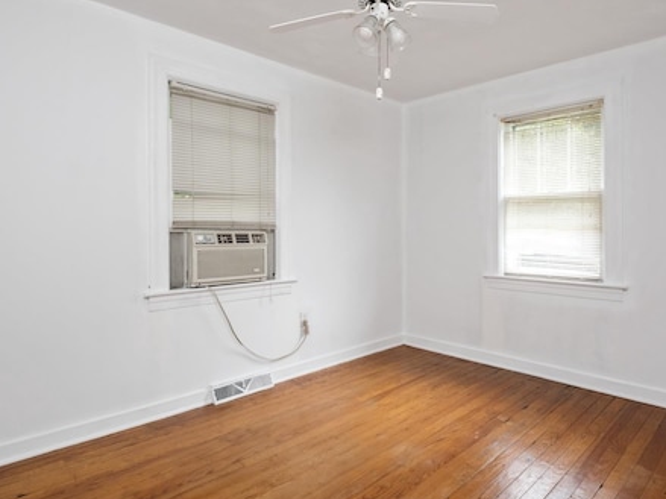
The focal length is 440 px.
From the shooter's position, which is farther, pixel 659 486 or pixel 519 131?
pixel 519 131

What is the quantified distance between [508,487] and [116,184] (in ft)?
9.19

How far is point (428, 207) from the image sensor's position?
4454 millimetres

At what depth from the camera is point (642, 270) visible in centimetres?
300

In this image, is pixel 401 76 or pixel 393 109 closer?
pixel 401 76

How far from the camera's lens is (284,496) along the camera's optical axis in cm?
215

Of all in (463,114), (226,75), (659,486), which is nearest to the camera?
(659,486)

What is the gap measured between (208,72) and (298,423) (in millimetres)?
2495

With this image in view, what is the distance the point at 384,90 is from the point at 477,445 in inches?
123

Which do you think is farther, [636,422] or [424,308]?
[424,308]

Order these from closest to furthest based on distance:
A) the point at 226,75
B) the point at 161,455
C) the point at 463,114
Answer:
the point at 161,455 → the point at 226,75 → the point at 463,114

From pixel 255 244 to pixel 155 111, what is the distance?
3.77 feet

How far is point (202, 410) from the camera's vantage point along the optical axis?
320 centimetres

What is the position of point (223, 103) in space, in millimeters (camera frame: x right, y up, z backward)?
(-795, 1085, -3358)

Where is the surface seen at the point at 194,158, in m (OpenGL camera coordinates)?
(-0.96, 0.65, -3.23)

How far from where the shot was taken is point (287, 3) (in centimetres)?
261

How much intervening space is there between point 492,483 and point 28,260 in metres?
2.72

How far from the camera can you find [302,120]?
12.5 ft

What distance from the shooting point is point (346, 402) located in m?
3.22

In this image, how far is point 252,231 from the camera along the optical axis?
3.53 metres

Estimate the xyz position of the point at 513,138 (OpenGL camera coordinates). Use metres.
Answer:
(1.63, 1.00, -3.82)

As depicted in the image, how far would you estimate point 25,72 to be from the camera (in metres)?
2.58

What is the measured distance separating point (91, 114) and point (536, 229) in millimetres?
3384
